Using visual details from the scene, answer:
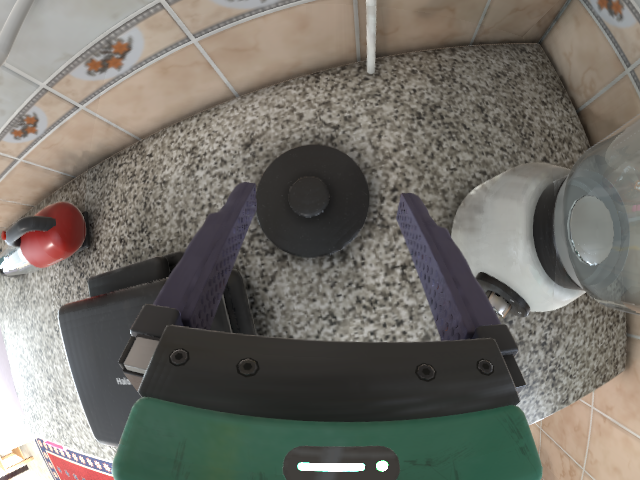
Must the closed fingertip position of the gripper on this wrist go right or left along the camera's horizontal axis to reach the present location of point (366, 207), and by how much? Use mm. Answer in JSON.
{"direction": "right", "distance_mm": 52}

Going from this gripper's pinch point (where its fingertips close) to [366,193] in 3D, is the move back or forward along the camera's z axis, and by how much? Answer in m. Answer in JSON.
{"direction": "forward", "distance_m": 0.194}

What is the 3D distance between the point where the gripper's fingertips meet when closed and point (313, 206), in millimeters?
188

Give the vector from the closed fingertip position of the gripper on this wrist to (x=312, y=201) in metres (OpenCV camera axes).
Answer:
(-0.013, -0.023, 0.188)

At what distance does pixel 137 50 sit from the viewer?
0.26 meters

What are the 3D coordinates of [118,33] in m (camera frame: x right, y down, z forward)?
(-0.224, -0.230, 0.225)

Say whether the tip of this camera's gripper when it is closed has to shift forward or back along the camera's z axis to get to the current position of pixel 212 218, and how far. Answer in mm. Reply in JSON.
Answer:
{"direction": "back", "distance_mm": 42}

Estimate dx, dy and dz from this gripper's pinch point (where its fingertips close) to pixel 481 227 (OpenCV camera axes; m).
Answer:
(0.153, 0.010, 0.098)

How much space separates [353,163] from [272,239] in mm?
139

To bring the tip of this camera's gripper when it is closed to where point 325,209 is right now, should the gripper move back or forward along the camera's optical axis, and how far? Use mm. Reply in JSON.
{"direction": "forward", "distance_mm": 196}

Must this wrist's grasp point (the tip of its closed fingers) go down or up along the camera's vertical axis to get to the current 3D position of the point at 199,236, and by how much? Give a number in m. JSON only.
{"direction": "down", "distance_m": 0.021}

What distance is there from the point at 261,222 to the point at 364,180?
0.458 feet

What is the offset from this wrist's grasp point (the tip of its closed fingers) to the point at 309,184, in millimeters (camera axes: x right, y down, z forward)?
(-17, -44, 190)

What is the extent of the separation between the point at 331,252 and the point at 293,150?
0.462 ft

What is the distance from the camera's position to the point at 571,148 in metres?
0.34

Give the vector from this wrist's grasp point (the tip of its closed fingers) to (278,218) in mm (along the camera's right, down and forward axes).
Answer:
(-56, -5, 206)

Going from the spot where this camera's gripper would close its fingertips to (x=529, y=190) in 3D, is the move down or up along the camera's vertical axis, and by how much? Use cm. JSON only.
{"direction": "up", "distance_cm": 2.1}

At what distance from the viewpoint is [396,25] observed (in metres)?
0.33

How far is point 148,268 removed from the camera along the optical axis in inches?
12.53

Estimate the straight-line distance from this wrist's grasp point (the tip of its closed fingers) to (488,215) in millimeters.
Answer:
180
